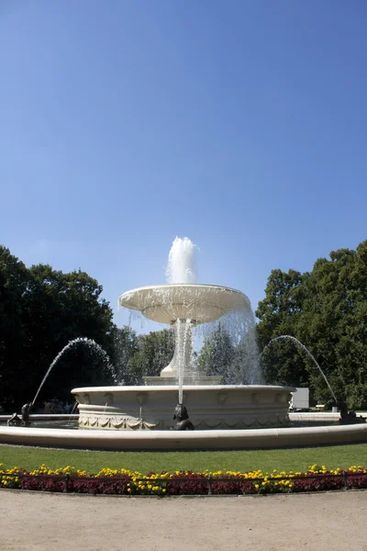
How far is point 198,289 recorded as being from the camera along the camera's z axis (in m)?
16.1

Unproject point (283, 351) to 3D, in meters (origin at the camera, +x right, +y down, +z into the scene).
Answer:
(8.31, 6.32, 44.78)

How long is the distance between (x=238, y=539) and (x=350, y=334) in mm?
33806

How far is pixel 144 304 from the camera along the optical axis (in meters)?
17.4

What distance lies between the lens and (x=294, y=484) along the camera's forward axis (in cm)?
707

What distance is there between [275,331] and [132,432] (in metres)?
35.4

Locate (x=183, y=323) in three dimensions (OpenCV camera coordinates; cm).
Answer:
(-2, 161, 1792)

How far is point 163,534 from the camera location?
5.31 metres

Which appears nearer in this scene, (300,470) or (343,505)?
(343,505)

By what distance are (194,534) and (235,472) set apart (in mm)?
2632

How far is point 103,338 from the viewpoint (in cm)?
3900

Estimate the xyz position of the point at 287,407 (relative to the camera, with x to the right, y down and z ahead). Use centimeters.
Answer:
(283, 358, 1458)

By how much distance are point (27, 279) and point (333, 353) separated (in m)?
22.4

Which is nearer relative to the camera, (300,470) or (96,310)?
(300,470)

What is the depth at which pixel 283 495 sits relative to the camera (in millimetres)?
6941

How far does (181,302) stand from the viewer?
54.7ft

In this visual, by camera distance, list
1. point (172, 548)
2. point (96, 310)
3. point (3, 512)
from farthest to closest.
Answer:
point (96, 310), point (3, 512), point (172, 548)

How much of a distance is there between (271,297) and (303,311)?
469 centimetres

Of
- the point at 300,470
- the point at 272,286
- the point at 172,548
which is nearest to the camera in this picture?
the point at 172,548

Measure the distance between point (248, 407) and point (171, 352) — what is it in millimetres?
37601

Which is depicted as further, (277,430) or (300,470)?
(277,430)

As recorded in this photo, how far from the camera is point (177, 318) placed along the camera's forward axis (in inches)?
693

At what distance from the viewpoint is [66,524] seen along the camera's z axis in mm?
5664
